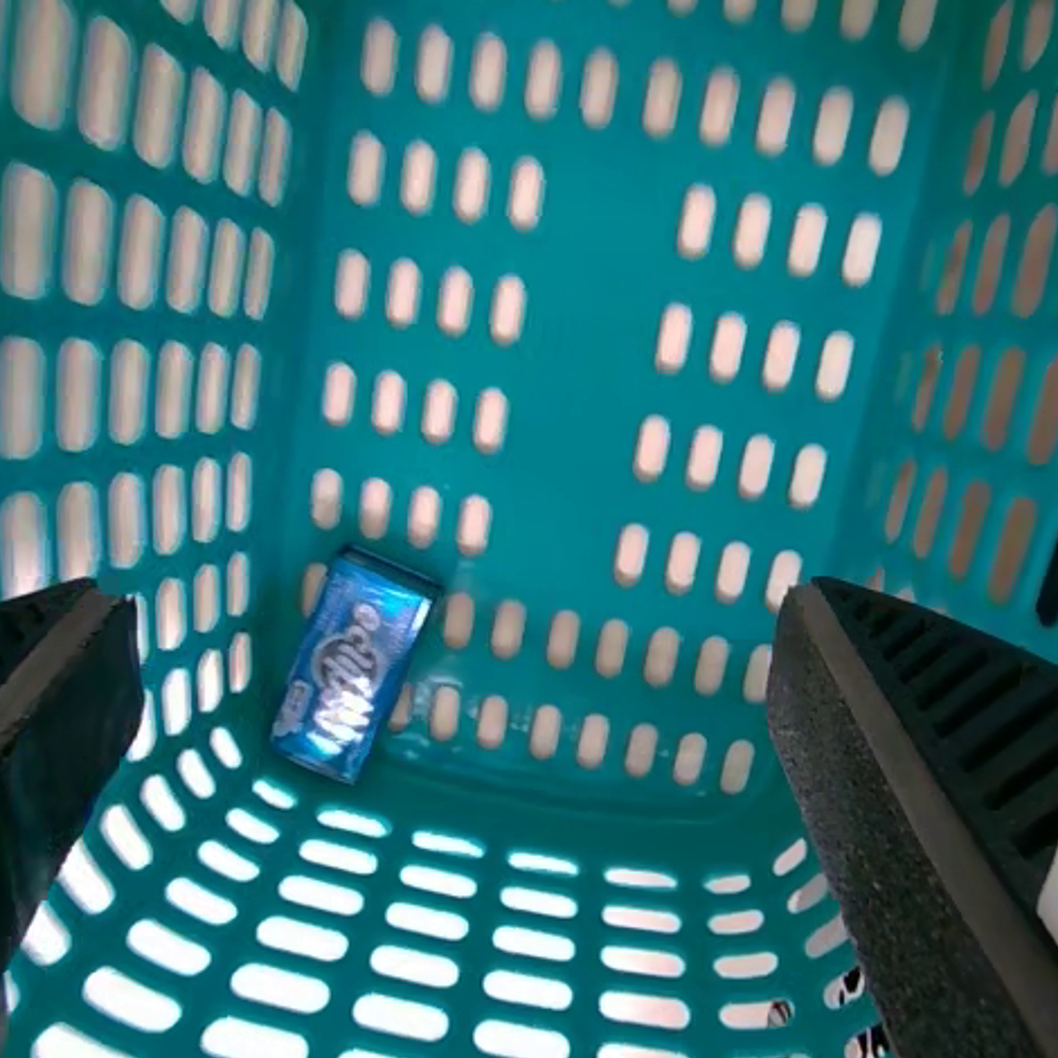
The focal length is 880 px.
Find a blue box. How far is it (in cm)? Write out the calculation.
Position in the image: (352, 665)
Edge pixels: (303, 767), (393, 563)
Apparent span = sqrt((393 - 303)^2 + (767 - 563)^2) = 223 px
Real span: about 8.0 cm
Distance from the camera = focal length * real span / apparent span = 880 * 8.0 / 223 = 31.6 cm
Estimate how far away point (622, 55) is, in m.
0.27
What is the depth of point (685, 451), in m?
0.30
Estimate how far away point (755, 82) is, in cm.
26.6
